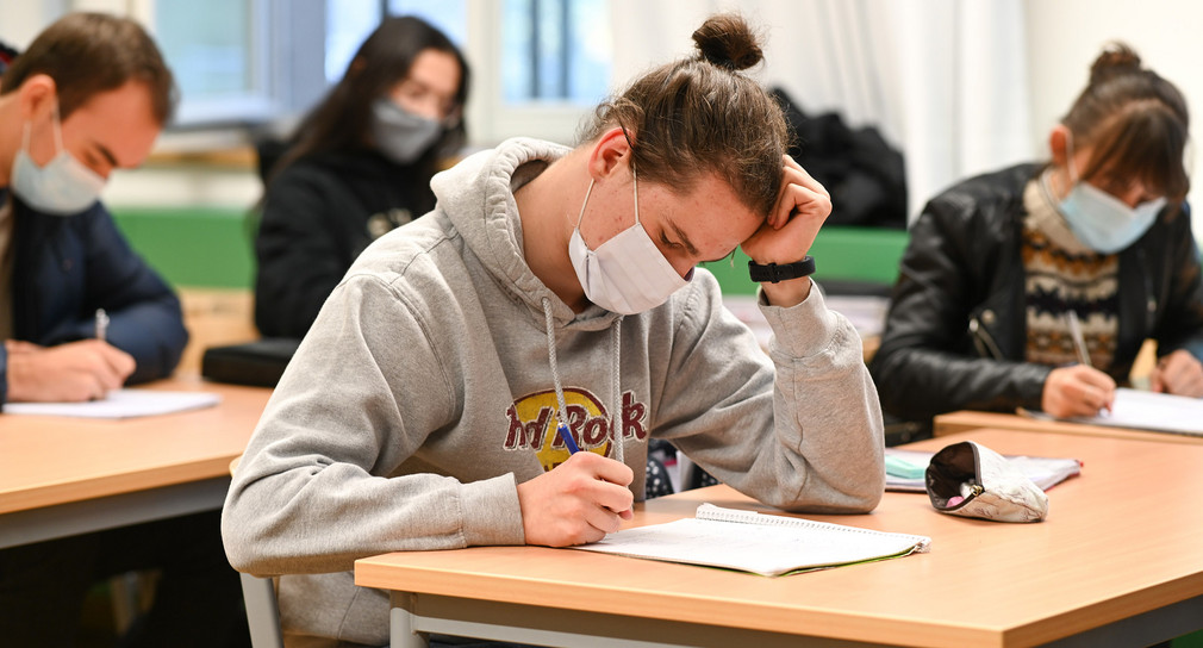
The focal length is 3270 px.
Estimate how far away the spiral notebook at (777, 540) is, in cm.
305.9
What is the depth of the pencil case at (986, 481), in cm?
322.1
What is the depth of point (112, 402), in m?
3.88
